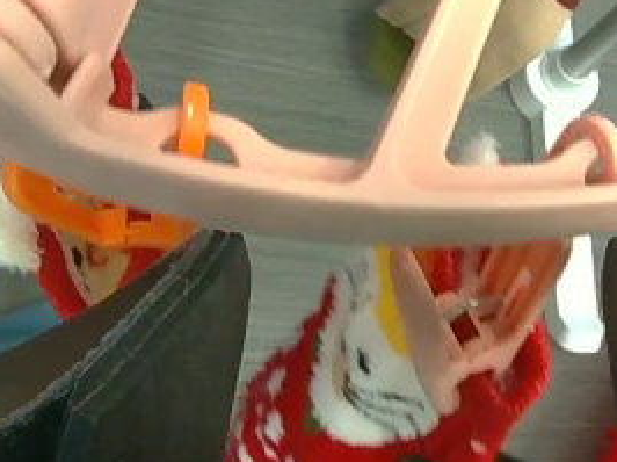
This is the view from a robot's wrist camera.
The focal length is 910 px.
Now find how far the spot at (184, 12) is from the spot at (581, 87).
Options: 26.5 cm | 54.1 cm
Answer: 26.5 cm
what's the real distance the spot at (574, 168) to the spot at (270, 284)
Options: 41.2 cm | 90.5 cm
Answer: 41.2 cm
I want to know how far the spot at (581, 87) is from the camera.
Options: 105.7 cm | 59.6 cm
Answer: 59.6 cm
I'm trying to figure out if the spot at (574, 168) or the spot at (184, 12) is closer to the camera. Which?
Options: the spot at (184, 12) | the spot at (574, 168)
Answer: the spot at (574, 168)
